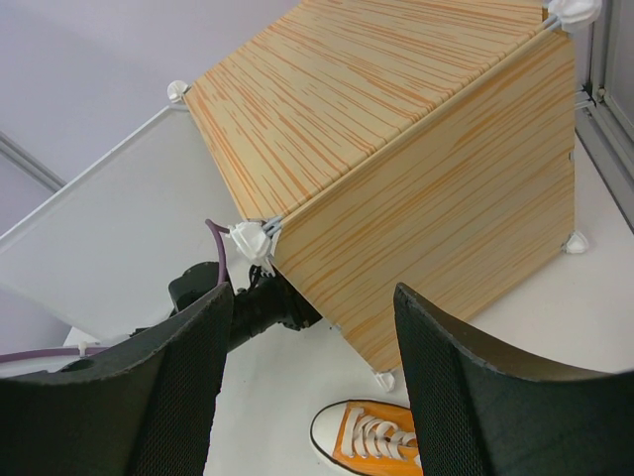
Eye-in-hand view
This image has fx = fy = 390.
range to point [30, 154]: 92.5 cm
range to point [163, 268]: 70.1 cm
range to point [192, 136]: 61.5 cm
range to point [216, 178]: 67.2 cm
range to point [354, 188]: 30.0 cm
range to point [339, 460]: 43.5 cm
